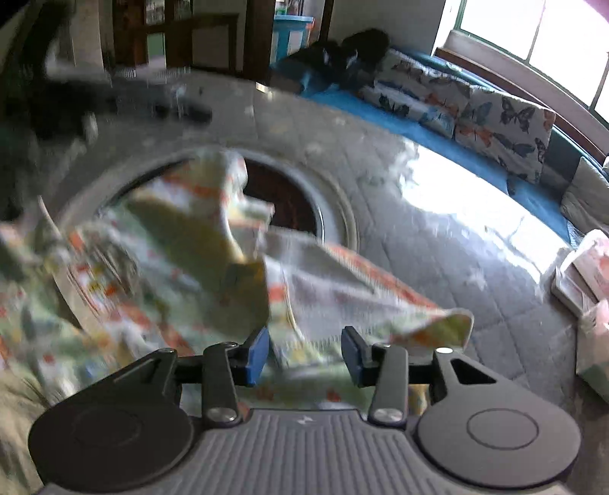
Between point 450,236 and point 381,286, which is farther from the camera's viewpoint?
point 450,236

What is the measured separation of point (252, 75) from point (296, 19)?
43.36 inches

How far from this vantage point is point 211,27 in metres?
1.934

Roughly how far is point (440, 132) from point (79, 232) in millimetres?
1587

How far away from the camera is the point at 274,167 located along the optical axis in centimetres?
31.4

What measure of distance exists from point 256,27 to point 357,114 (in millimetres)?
1709

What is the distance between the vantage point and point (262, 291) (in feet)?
0.618

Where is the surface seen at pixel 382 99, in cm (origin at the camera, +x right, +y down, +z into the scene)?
(43.9, -91.8, 134.6)

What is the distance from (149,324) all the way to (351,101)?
153.2 cm

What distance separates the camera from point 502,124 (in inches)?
45.81

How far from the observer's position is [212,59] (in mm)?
2219

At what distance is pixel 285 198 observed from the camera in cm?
28.1

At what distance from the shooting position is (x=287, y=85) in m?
1.204

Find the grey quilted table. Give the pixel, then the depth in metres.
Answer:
(437, 266), 0.246 metres

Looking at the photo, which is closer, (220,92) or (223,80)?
(220,92)

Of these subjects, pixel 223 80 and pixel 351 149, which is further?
pixel 223 80

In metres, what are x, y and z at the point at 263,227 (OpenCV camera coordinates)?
(-0.034, -0.031, 0.237)

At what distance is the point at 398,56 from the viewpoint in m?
1.321
